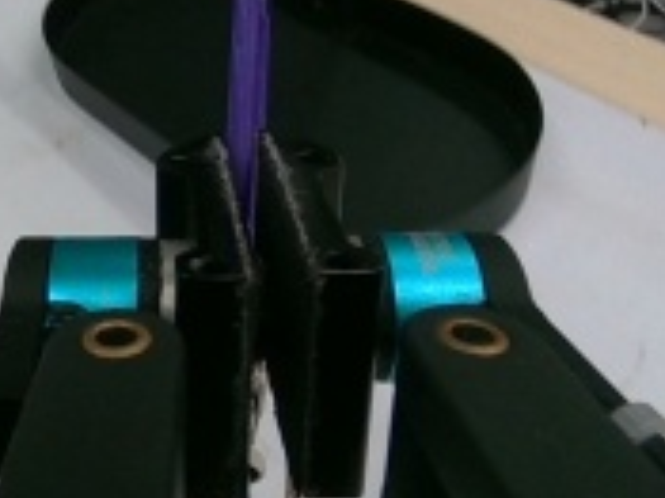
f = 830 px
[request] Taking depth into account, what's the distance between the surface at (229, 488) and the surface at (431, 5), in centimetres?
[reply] 47.3 cm
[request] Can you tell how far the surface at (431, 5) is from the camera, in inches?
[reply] 20.5 in
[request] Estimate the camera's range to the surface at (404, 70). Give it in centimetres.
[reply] 44.8 cm
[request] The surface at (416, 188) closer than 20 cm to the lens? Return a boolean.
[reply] false
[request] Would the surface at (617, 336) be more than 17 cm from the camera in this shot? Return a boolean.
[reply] true
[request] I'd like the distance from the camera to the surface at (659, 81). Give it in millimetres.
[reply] 471 mm
